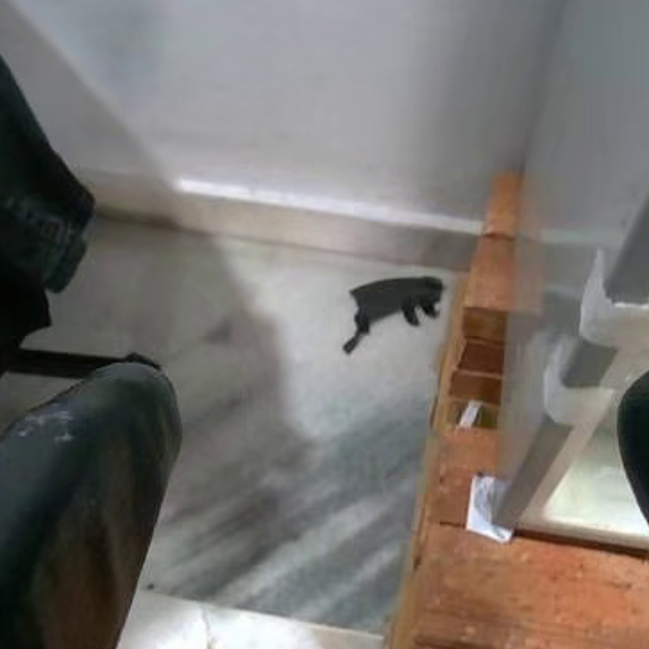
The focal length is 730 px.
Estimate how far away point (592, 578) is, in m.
0.601
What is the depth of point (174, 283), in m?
0.967
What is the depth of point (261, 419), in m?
0.878
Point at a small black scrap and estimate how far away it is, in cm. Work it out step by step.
Pixel: (383, 297)
Edge pixels: (354, 319), (442, 283)
Size in pixels = sqrt((442 - 354)**2 + (319 - 283)**2) = 95 px
Real size ~ 12.8 cm
Distance = focal length * real size / size in pixels = 730 * 12.8 / 95 = 98.4 cm
